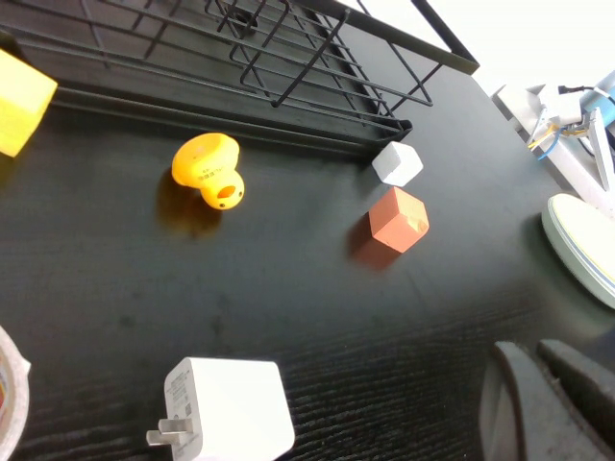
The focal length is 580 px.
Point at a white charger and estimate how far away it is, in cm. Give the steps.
Pixel: (226, 408)
Endpoints: (166, 409), (288, 409)
Apparent size = 288 - 166 = 122 px
True size: about 5.9 cm
Distance = focal length * true size / apparent size = 580 * 5.9 / 122 = 28.0 cm
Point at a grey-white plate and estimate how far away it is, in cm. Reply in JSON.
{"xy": [581, 241], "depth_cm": 76.5}
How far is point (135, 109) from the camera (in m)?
0.403
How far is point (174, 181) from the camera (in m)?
0.395
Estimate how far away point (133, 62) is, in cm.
42.2
